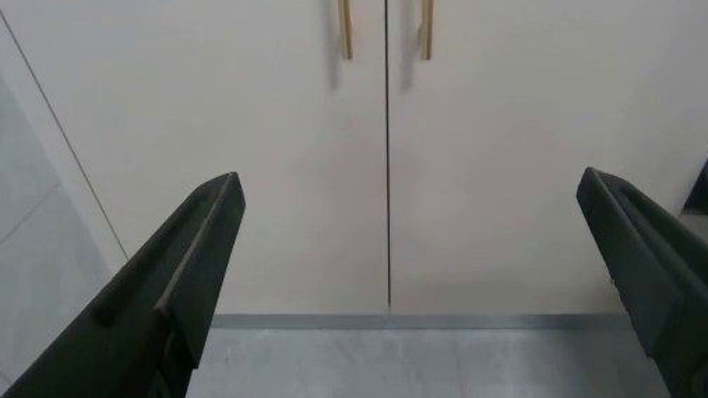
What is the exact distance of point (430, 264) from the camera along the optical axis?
68.1 centimetres

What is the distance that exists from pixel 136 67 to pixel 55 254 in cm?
28.0

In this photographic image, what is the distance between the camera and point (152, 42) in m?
0.50

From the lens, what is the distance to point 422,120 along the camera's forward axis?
53.3 centimetres

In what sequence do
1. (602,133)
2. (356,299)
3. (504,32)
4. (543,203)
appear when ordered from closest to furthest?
(504,32)
(602,133)
(543,203)
(356,299)

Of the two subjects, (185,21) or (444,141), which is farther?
(444,141)

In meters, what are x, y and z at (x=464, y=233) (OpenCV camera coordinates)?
(0.158, 0.050, 0.639)

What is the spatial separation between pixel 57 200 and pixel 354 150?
1.302ft

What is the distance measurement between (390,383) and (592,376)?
0.35 m

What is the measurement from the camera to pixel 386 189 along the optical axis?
0.60 m

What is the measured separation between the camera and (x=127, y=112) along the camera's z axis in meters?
0.55

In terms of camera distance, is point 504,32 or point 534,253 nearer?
point 504,32

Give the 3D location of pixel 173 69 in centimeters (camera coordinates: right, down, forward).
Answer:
(-19.9, -14.4, 51.6)

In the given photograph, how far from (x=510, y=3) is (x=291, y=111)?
0.26 metres

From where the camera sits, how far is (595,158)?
21.58 inches

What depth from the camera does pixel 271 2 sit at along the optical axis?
463 millimetres

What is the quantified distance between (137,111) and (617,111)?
562mm

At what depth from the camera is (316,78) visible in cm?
51.0

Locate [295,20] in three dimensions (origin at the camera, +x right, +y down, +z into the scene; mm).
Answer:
(-59, -183, 472)

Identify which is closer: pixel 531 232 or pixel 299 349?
pixel 531 232

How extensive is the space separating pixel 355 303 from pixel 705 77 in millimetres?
561

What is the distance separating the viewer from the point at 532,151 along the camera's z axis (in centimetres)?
54.8

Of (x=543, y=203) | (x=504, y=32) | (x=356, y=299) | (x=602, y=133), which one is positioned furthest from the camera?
(x=356, y=299)
